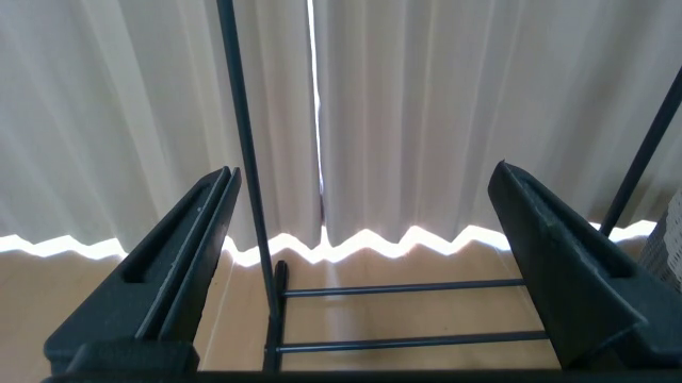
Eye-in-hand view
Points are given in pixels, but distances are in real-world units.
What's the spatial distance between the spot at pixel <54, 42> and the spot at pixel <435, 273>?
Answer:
1119 mm.
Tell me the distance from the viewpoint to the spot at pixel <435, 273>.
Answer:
1024 mm.
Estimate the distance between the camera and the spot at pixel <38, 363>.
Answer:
856 mm.
